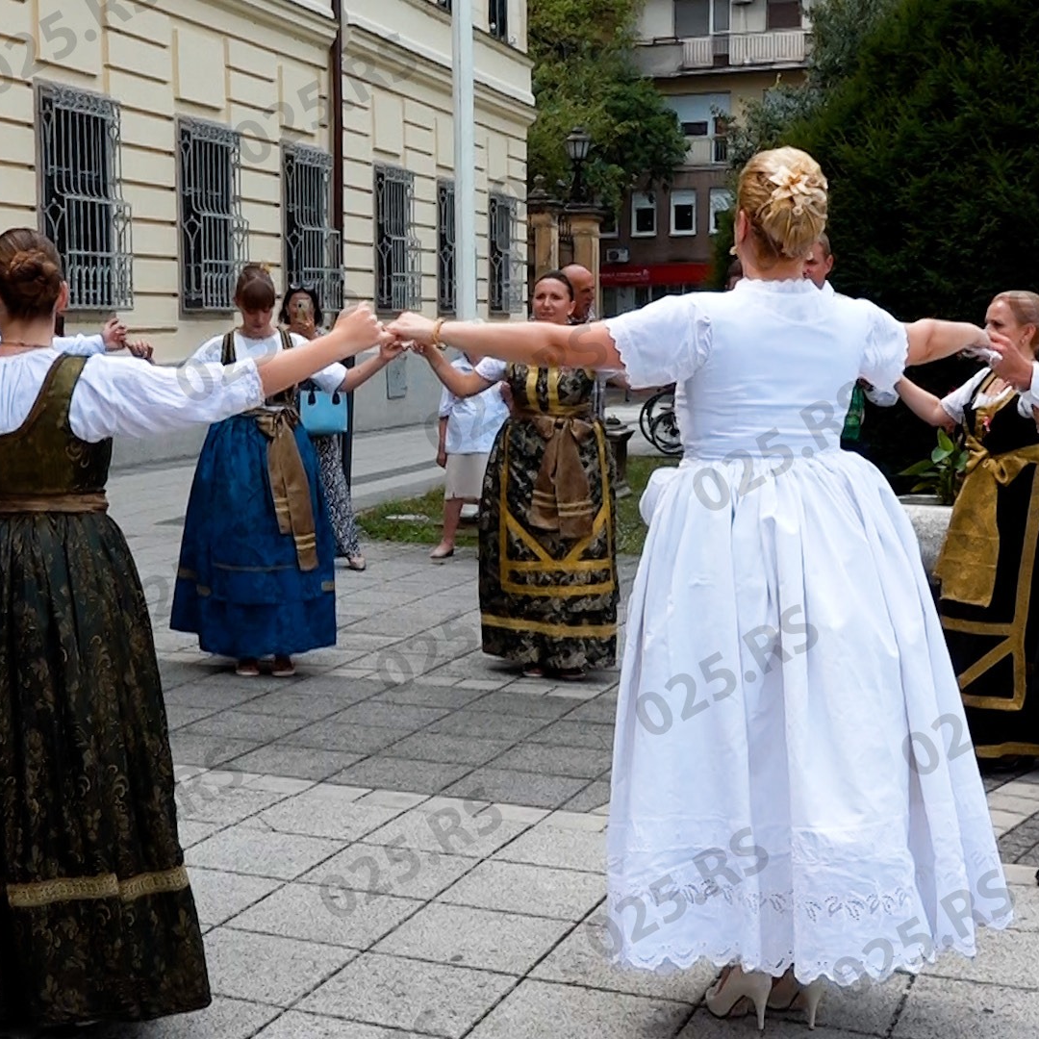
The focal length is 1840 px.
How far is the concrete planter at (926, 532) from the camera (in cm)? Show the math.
Edge pixels: (900, 496), (929, 574)
True span ~ 32.5 cm
Apparent span = sqrt((929 - 900)**2 + (574 - 496)**2) = 83 px
Distance = focal length * true span / apparent span = 1840 * 32.5 / 83 = 720.5 cm
